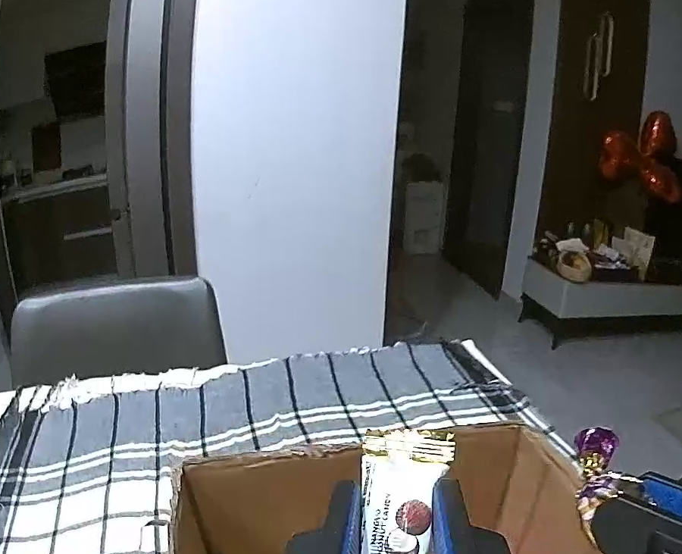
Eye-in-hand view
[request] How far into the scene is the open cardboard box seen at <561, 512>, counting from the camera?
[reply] 24 cm
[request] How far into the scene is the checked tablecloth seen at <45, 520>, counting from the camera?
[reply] 36 cm
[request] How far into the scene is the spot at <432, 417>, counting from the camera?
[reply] 53 cm
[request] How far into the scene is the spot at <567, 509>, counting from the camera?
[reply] 23 cm
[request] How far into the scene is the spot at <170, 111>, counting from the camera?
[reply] 120 cm
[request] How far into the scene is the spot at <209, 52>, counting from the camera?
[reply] 116 cm
